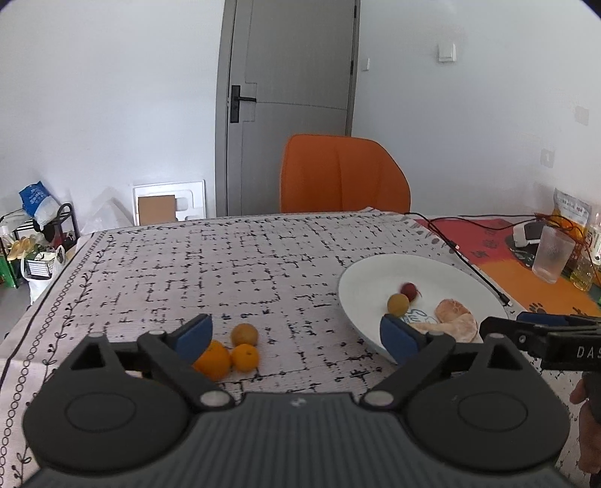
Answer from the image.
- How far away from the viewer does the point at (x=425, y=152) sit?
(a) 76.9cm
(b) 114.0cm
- b
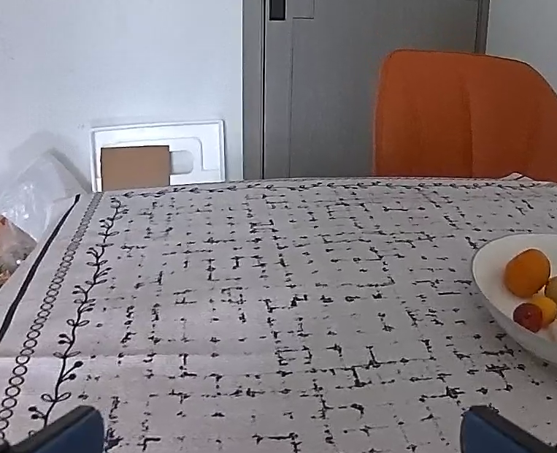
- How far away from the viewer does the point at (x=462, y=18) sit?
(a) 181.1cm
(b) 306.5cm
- a
